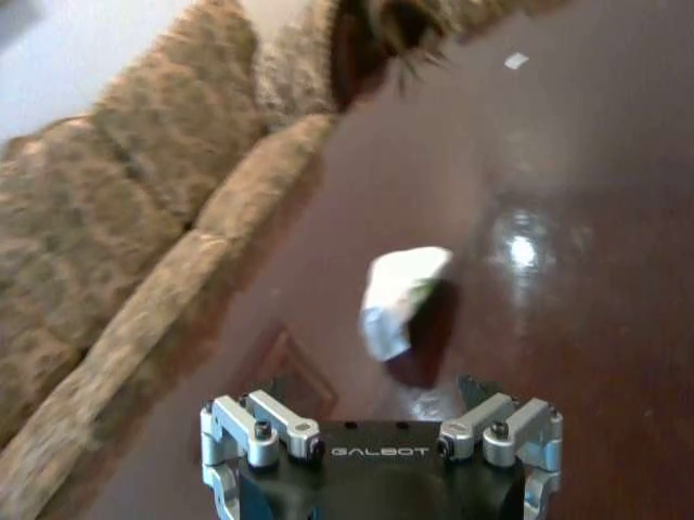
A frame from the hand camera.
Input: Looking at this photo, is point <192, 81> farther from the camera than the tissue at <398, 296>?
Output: yes
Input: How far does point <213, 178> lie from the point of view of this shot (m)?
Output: 1.542 m
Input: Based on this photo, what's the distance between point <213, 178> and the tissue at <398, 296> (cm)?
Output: 142.6 cm
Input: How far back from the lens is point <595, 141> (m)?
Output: 0.304 m
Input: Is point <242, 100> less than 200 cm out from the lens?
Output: yes
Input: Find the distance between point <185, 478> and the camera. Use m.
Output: 0.389 m
